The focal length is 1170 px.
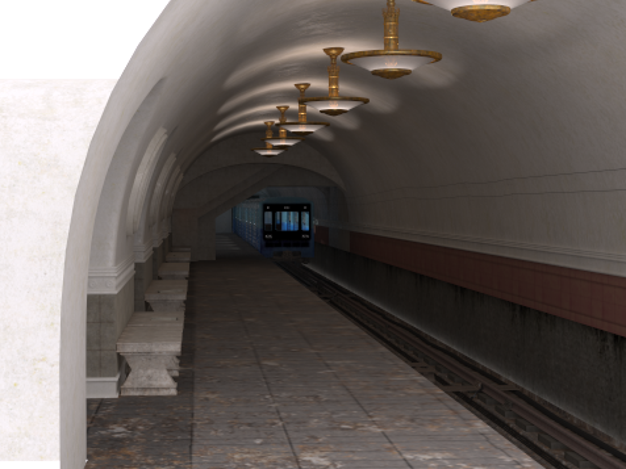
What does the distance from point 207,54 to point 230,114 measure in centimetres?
1340

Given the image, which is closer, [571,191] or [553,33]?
[553,33]

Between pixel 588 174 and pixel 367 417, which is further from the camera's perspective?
pixel 588 174

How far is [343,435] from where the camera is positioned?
9169 mm

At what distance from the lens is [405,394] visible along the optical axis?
36.5 feet

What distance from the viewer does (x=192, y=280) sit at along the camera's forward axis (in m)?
27.8

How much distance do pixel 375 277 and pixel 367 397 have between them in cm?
2131

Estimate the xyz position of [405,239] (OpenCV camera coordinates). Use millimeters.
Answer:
(2116, 117, 26807)

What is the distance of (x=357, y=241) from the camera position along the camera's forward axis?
3510 centimetres

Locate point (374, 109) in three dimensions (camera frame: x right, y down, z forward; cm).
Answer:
(118, -241, 2247)

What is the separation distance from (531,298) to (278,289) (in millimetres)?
8670

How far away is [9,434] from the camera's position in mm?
8203

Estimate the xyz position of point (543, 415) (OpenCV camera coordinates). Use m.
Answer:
(3.06, 2.41, 15.71)

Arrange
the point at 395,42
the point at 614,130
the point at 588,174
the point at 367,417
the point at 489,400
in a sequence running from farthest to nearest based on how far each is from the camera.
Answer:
the point at 489,400
the point at 588,174
the point at 614,130
the point at 395,42
the point at 367,417

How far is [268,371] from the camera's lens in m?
12.7

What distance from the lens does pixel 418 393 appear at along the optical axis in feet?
36.7

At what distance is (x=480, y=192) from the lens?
19.4 m

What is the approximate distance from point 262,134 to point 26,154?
27326mm

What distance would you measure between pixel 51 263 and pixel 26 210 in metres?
0.42

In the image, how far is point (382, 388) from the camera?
11515mm

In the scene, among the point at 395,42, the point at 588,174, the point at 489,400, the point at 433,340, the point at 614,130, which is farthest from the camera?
the point at 433,340

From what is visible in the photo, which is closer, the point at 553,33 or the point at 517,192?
the point at 553,33

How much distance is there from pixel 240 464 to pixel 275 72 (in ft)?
36.7
